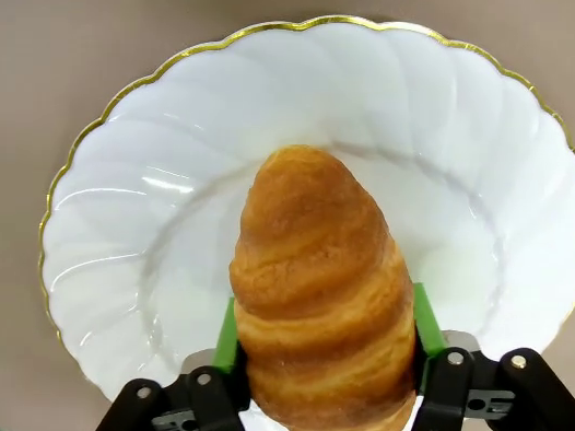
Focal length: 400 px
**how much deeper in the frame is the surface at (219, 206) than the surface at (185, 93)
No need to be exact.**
Looks like 22 millimetres.

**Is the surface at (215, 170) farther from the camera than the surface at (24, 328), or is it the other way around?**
The surface at (24, 328), I'd say.

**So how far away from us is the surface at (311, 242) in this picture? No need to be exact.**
Roughly 102 millimetres from the viewpoint.

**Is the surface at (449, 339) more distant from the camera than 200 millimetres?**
no

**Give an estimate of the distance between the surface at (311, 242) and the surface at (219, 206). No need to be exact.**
34 millimetres

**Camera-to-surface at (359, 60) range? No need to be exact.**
It's roughly 96 millimetres from the lens.

